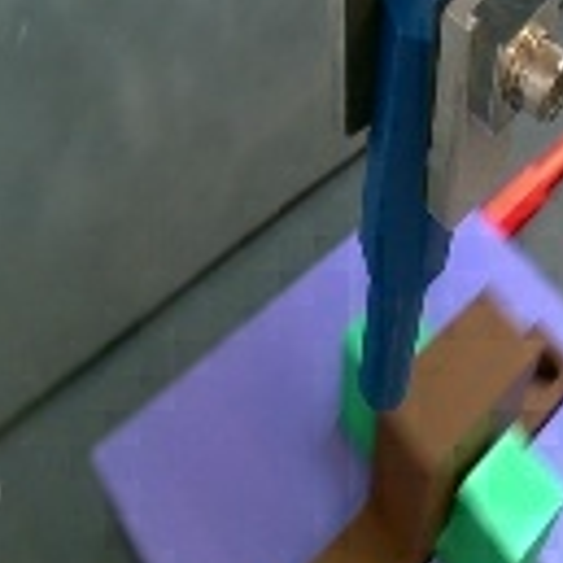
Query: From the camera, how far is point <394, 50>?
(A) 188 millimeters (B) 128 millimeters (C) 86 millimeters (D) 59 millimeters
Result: B
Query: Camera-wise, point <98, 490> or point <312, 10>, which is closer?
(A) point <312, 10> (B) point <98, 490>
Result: B
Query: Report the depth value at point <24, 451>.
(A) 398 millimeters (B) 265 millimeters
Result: A
